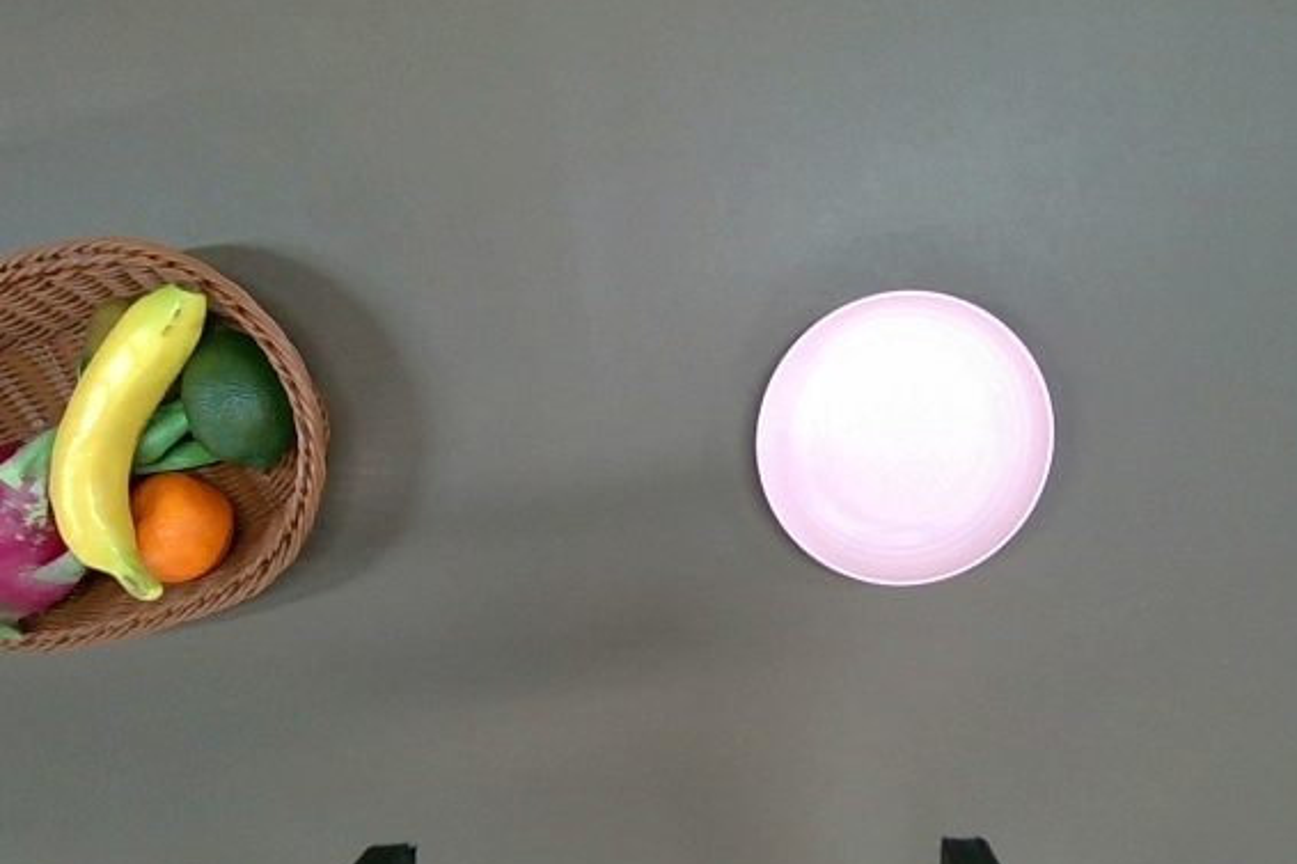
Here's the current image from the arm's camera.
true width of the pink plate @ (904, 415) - 0.199 m
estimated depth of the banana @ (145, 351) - 0.529 m
